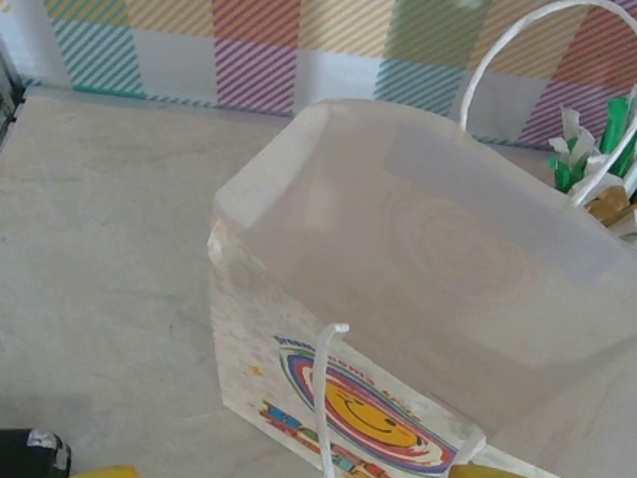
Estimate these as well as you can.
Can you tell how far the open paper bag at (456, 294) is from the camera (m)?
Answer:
0.387 m.
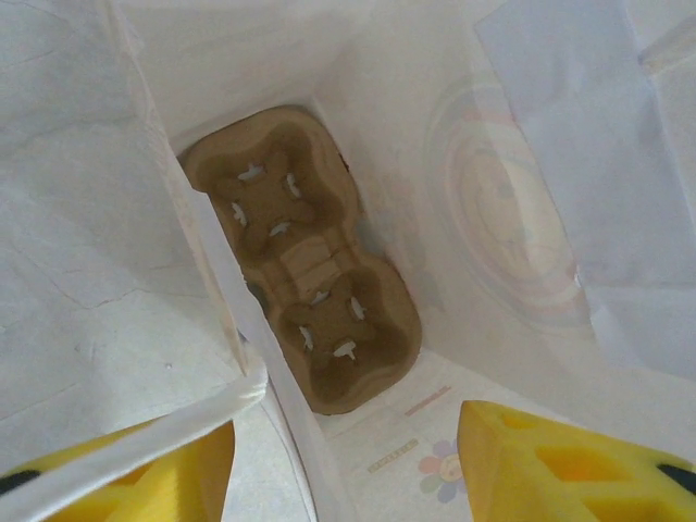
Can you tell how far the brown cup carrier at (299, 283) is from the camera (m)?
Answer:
0.324 m.
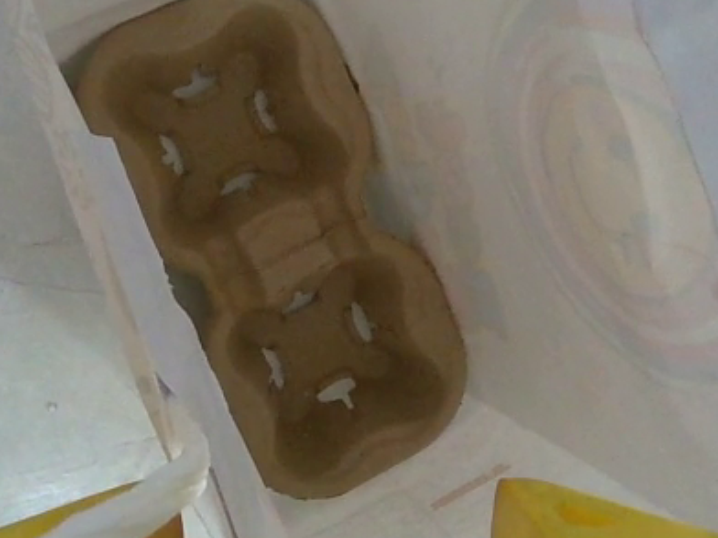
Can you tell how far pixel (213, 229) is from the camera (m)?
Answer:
0.318 m.
